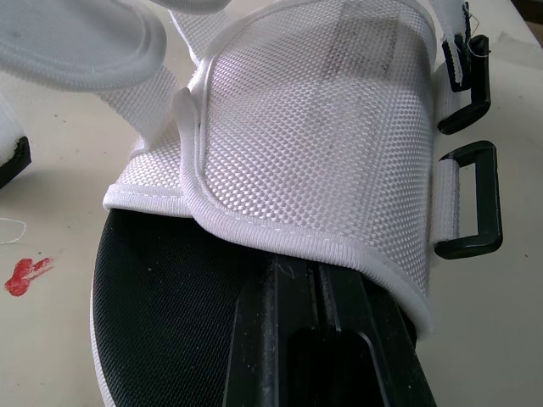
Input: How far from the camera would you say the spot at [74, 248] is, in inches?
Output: about 5 inches
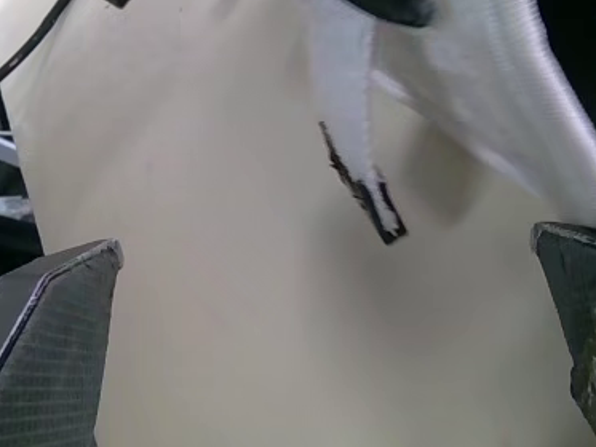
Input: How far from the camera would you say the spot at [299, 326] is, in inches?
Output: about 6 inches
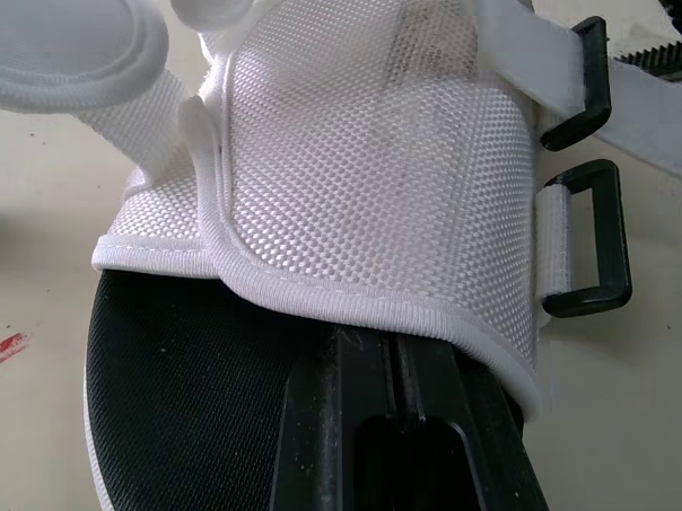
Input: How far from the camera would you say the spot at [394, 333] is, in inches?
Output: about 3 inches
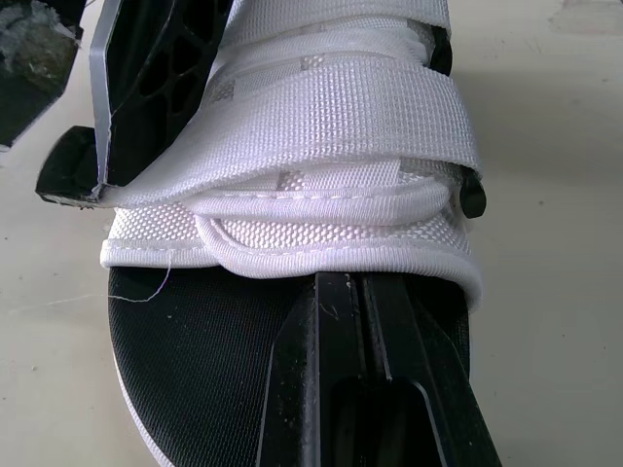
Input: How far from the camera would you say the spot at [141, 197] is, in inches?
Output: about 4 inches
